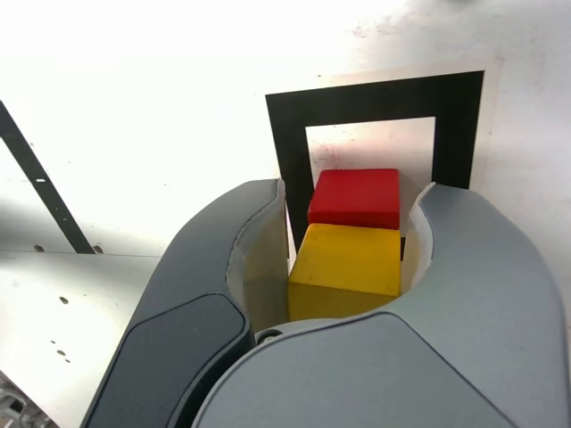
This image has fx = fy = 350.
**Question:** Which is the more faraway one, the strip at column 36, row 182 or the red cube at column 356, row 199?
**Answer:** The strip.

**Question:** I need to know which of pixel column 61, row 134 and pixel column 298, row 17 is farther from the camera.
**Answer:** Pixel column 61, row 134.

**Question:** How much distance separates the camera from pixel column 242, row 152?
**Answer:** 0.194 meters.

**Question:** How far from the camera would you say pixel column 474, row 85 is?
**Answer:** 0.148 meters.

